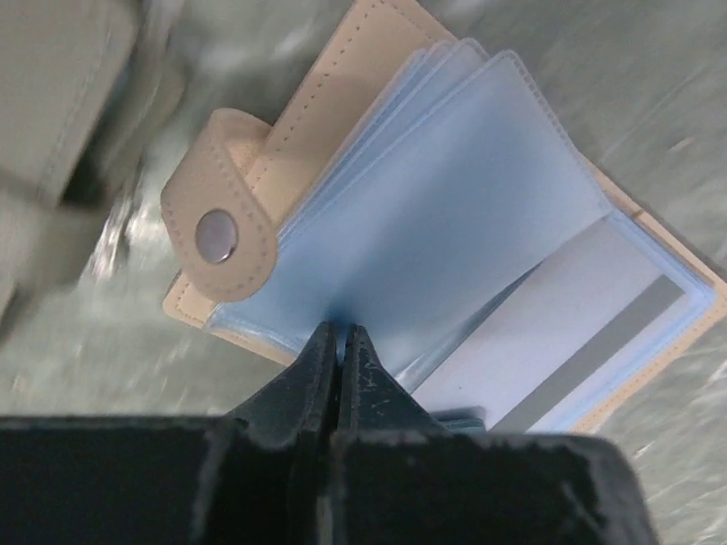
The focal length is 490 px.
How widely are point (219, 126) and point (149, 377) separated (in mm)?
88

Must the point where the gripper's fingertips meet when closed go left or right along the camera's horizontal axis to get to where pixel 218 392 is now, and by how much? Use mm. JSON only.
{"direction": "left", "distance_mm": 42}

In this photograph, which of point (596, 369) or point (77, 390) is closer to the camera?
point (77, 390)

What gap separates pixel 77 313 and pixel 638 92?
163mm

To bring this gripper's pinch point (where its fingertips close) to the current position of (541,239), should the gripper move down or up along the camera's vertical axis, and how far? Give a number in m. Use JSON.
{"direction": "up", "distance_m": 0.028}

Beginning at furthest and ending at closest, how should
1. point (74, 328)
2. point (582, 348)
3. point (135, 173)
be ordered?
point (582, 348), point (74, 328), point (135, 173)

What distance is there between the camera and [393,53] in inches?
4.42

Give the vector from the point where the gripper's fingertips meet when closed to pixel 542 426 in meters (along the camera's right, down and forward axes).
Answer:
(0.074, 0.040, 0.037)

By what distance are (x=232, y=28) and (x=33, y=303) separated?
93 millimetres

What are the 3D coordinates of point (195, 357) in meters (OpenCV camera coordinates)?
(-0.052, 0.026, 0.152)

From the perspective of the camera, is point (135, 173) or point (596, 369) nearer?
point (135, 173)

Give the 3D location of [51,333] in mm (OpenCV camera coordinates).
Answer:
(-90, 18, 141)

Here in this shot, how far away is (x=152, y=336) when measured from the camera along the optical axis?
14.6 centimetres

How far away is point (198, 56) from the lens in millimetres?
108

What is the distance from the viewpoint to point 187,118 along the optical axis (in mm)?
115

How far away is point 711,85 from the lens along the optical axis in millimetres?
127

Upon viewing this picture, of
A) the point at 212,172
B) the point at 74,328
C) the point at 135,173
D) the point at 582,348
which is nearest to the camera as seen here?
the point at 212,172

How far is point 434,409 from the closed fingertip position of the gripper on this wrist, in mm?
49

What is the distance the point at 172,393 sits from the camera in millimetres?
158

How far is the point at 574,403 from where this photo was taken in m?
0.184

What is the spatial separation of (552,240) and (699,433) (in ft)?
0.455

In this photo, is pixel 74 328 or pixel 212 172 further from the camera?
pixel 74 328

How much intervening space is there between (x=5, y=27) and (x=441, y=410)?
160 mm

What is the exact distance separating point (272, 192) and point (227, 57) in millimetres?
33

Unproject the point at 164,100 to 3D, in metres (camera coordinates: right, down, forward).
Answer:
(-0.046, -0.039, 0.112)

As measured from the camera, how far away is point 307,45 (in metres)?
0.110

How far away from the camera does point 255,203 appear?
9.5 centimetres
